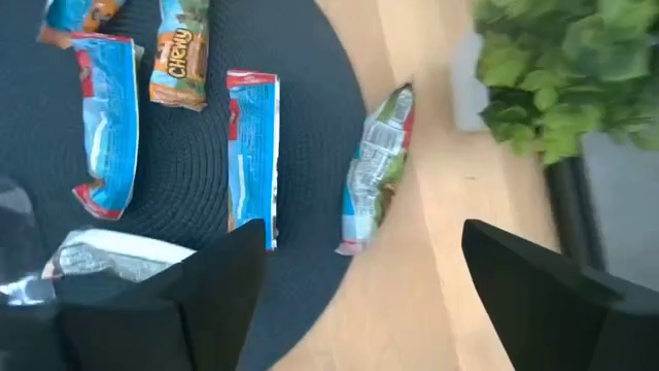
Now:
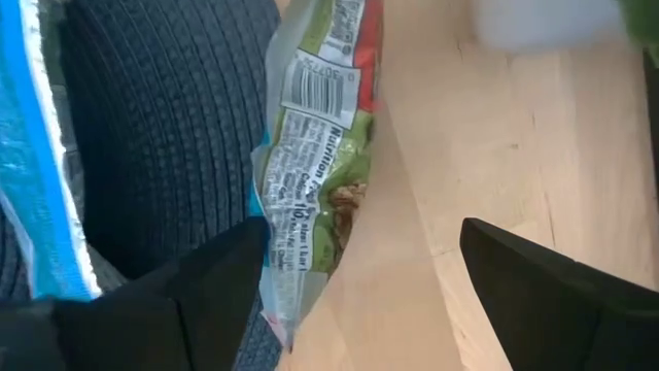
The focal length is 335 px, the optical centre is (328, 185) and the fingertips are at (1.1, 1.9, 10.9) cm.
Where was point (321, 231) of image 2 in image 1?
[377, 203]
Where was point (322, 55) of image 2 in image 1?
[389, 124]
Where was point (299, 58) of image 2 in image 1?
[377, 124]
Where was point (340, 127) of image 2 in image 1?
[391, 155]
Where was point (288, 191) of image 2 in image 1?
[364, 181]
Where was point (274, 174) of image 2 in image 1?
[359, 173]
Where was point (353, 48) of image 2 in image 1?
[403, 122]
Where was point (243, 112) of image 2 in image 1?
[340, 151]
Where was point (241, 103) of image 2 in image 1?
[338, 148]
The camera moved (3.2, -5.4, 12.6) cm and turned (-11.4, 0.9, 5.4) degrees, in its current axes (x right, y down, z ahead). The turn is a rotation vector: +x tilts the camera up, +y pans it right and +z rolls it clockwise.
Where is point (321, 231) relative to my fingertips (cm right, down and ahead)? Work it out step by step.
Match in image 1: (377, 203)
Lens distortion: small
Corrected for the turn = (377, 203) rotated by (11.4, -0.9, -5.4) degrees = (370, 132)
Disparity in y = 132 - 231 = -99 px
Pixels from centre = 132 - 185 = -53 px
Depth = (focal length × move down - pixels from centre × move ahead) / disparity = (335 × (-5.4) - (-53) × 12.6) / (-99) = (-1809 - (-667.8)) / (-99) = -1141.2 / (-99) = 11.5 cm
Right of the camera = (x - centre x) × depth / focal length = (321 - 328) × 11.5 / 335 = -0.2 cm
Down from the camera = (y - centre y) × depth / focal length = (231 - 185) × 11.5 / 335 = 1.6 cm
From the fingertips = (right, down, depth) - fingertips = (-0.2, 1.6, 11.5) - (1.1, 1.9, 10.9) = (-1.3, -0.3, 0.6) cm
Would the fingertips close on that exact spot? maybe
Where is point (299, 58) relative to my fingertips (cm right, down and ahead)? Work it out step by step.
Match in image 1: (377, 124)
Lens distortion: small
Corrected for the turn = (377, 124) rotated by (11.4, -0.9, -5.4) degrees = (365, 47)
Disparity in x = 365 - 299 = 66 px
Pixels from centre = 365 - 328 = 37 px
Depth = (focal length × move right - pixels from centre × move ahead) / disparity = (335 × 3.2 - 37 × 12.6) / 66 = (1072 - 466.2) / 66 = 605.8 / 66 = 9.2 cm
Right of the camera = (x - centre x) × depth / focal length = (299 - 328) × 9.2 / 335 = -0.8 cm
Down from the camera = (y - centre y) × depth / focal length = (58 - 185) × 9.2 / 335 = -3.5 cm
From the fingertips = (right, down, depth) - fingertips = (-0.8, -3.5, 9.2) - (1.1, 1.9, 10.9) = (-1.9, -5.4, -1.7) cm
Would the fingertips close on that exact spot? no
